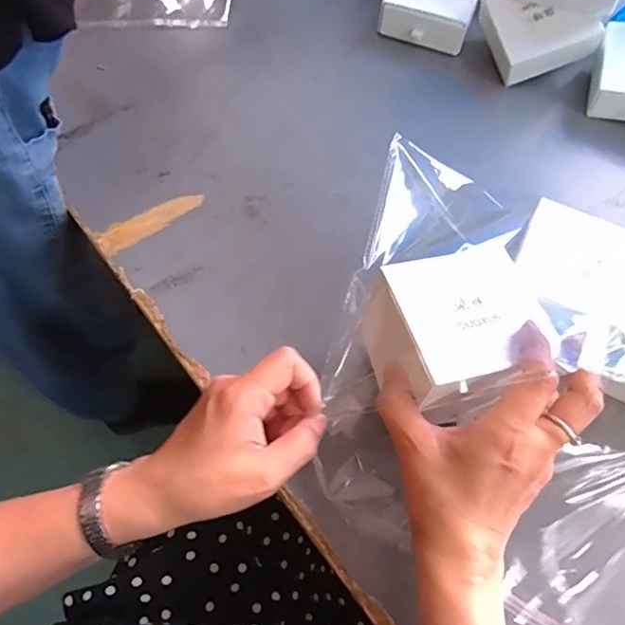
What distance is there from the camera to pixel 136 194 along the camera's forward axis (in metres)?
0.49

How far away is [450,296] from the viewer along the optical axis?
1.109 feet

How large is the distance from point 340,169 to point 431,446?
1.013 feet

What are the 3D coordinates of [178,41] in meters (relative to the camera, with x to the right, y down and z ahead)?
(-0.145, -0.293, 0.589)

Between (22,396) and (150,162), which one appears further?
(22,396)

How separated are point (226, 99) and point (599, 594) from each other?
1.745 ft

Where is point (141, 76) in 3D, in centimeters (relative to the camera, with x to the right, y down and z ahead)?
(-17.6, -24.2, 55.9)

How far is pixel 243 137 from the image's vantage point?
530 mm

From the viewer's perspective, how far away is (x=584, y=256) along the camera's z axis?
0.38m

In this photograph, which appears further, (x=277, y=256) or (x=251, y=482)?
(x=277, y=256)

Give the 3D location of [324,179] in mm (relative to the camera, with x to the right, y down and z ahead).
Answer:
(12, -125, 511)

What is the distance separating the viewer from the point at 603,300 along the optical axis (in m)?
0.36

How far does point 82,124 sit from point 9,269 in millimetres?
157

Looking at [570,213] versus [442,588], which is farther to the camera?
[570,213]

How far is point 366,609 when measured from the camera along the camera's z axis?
0.33 metres

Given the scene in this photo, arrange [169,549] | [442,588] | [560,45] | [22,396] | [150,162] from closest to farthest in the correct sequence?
1. [442,588]
2. [169,549]
3. [150,162]
4. [560,45]
5. [22,396]

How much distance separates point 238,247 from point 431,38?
1.108 feet

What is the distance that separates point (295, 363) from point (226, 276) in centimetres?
16.6

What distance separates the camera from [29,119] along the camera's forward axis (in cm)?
42.5

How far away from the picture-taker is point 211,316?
42.8 centimetres

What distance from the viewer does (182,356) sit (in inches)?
16.36

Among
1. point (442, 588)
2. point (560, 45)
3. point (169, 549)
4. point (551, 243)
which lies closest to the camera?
point (442, 588)

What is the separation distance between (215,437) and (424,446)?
0.12 m
